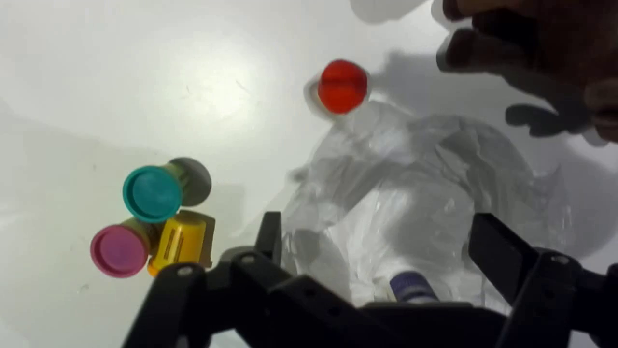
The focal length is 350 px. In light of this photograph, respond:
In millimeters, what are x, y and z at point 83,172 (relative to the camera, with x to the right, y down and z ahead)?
(-236, -3, 368)

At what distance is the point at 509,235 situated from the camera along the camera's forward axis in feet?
0.44

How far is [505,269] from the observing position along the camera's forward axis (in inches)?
5.19

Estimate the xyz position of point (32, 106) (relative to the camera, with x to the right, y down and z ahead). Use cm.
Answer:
(-27.7, -7.0, 35.3)

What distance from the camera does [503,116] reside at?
350 mm

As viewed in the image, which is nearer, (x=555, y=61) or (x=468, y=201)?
(x=555, y=61)

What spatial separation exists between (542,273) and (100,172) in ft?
1.28

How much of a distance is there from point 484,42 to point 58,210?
45.6 cm

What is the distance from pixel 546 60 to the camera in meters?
0.31

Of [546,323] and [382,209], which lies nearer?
[546,323]

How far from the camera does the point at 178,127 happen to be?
13.97 inches

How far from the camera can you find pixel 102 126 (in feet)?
1.17

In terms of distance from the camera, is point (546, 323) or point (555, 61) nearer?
point (546, 323)

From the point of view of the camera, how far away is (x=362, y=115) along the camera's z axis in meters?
0.32

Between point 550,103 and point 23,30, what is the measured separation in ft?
1.67

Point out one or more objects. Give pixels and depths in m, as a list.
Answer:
- upright teal-lidded cup (154, 193): 0.318 m
- yellow cup (179, 242): 0.339 m

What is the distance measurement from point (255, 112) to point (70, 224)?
236mm

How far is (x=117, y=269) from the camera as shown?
336 mm
